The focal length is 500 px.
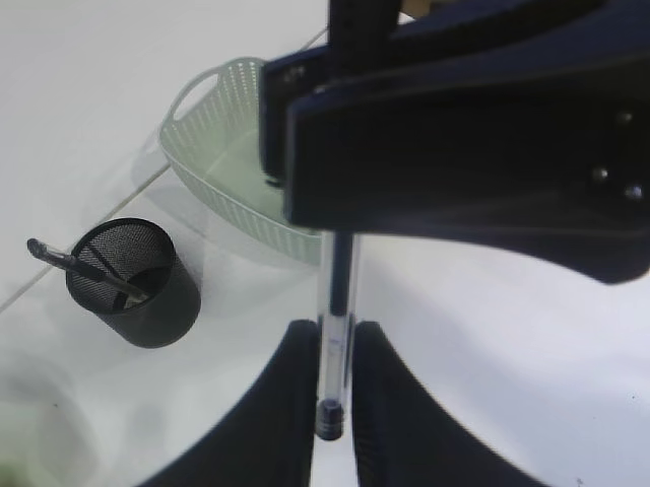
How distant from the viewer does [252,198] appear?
1.819ft

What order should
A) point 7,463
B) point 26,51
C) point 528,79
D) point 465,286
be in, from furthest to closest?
point 26,51 → point 465,286 → point 7,463 → point 528,79

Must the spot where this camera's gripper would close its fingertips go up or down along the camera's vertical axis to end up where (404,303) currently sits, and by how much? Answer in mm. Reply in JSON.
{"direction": "down", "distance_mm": 44}

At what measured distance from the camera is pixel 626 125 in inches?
2.90

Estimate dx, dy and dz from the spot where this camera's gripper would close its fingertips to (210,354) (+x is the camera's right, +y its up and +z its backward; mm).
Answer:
(-109, -87, -344)

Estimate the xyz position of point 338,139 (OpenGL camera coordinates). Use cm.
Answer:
(0.2, 1.4, -7.7)

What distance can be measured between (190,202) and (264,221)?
0.141m

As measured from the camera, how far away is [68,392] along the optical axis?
17.58 inches

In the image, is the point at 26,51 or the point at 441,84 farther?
the point at 26,51

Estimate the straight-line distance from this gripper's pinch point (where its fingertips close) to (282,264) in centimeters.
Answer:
39.2

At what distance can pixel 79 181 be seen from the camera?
1.813ft

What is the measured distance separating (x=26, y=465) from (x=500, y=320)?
42.3cm

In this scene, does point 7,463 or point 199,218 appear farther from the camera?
point 199,218

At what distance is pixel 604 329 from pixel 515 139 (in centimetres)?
48.1

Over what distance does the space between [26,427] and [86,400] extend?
0.055 m

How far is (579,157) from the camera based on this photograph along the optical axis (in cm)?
7.6

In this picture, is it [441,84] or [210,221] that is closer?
[441,84]

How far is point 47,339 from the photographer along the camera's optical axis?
18.43 inches

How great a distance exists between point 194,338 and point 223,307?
1.52 inches

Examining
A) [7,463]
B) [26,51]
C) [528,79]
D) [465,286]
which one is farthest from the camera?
[26,51]

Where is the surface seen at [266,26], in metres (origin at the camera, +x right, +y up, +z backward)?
(-0.079, 0.269, -0.674)

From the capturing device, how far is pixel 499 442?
0.430 meters

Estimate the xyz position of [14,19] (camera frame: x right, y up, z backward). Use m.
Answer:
(-0.413, 0.276, -0.669)

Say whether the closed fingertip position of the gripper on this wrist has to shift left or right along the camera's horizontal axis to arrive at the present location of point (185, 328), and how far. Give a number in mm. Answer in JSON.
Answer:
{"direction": "left", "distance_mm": 133}

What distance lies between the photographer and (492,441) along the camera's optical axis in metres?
0.430

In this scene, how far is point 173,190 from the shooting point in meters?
0.551

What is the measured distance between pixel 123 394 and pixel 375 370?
1.373ft
